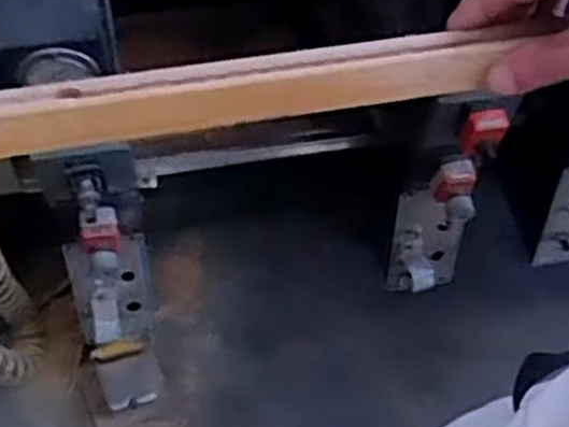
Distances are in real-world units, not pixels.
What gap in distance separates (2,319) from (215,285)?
414 millimetres

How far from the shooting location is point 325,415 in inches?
58.74

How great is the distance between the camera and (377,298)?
5.348 ft

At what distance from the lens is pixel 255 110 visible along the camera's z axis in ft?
1.370

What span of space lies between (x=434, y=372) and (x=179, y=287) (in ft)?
1.776

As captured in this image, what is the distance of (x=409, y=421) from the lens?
1.539m

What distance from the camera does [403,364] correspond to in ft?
5.294

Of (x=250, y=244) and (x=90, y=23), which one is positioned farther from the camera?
(x=250, y=244)

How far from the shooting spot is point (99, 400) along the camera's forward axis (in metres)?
1.442

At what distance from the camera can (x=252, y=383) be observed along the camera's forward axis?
1.522 metres

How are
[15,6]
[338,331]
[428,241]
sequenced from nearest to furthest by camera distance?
[15,6]
[428,241]
[338,331]

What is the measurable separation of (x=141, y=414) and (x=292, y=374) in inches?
11.68

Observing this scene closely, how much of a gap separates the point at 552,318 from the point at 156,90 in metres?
1.468

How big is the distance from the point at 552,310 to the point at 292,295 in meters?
0.553

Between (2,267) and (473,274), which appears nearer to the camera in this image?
(2,267)

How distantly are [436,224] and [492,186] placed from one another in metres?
0.228

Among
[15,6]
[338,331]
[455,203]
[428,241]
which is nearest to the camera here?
[15,6]

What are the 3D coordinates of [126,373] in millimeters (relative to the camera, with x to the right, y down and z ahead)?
(-294, 298, 1482)

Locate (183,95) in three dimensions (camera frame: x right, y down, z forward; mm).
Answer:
(-51, -59, 406)

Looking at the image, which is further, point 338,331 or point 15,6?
point 338,331

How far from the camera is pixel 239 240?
1643 mm

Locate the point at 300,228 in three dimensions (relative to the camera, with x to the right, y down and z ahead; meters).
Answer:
(0.032, 0.031, 1.649)

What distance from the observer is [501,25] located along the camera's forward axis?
442mm
